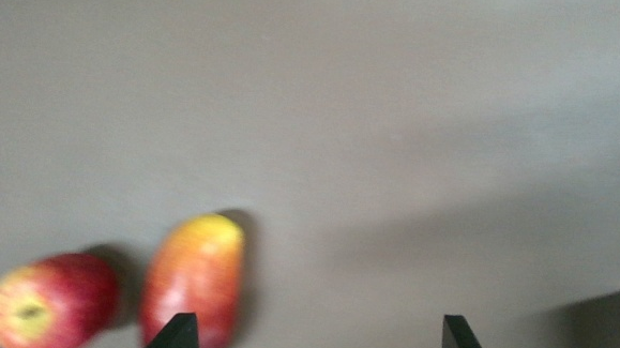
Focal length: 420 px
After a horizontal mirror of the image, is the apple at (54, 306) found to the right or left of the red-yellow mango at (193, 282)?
right
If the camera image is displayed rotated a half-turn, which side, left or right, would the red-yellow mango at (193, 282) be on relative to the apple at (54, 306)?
left
